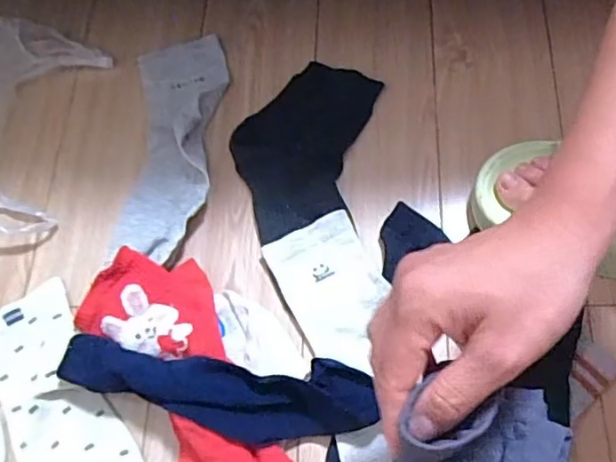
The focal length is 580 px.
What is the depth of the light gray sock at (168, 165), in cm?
55.5
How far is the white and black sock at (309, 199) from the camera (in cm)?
53.0
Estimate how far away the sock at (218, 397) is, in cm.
44.9
